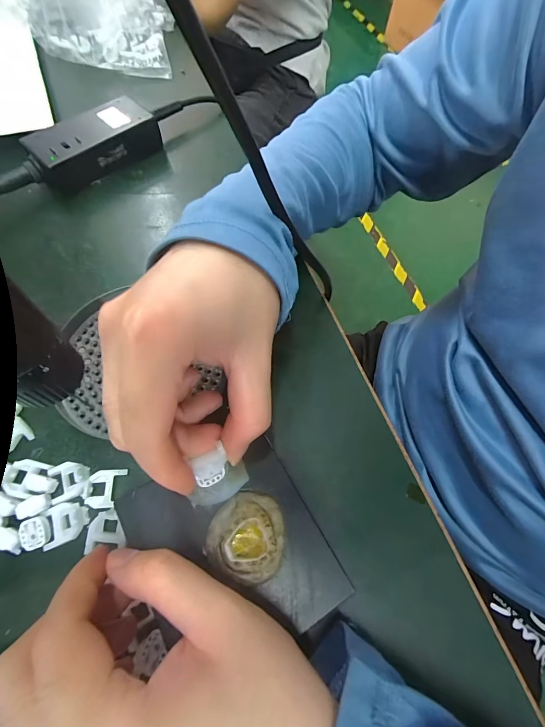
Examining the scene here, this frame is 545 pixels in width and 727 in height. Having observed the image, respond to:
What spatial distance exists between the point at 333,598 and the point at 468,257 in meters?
1.407

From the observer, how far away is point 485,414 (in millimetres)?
254

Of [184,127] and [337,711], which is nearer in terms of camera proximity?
[337,711]

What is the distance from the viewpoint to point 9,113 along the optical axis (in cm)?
44.4

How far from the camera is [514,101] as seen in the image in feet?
0.634

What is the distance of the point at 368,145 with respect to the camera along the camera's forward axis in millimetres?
263

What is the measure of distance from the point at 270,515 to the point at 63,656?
9.7 cm

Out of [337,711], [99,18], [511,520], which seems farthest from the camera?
[99,18]

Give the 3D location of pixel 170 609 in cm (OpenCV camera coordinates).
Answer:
(-4.0, 9.7, 12.9)

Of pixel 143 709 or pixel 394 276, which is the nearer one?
pixel 143 709

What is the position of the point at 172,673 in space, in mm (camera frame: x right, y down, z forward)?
(-34, 105, 111)

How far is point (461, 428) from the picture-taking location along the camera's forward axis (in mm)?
262

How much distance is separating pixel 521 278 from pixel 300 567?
224 millimetres

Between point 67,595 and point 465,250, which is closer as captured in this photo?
point 67,595

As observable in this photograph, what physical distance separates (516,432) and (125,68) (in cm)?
56.8

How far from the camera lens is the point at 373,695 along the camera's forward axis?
135 millimetres

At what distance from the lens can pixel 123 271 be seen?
273 mm

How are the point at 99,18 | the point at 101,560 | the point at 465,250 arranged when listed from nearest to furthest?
the point at 101,560 → the point at 99,18 → the point at 465,250

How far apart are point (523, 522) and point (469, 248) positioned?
1280 mm

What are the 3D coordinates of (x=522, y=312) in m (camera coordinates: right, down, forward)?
(0.164, -0.034, 0.215)

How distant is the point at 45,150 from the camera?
11.28 inches

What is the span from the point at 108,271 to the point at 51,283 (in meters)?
0.045

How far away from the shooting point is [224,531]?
0.556 ft
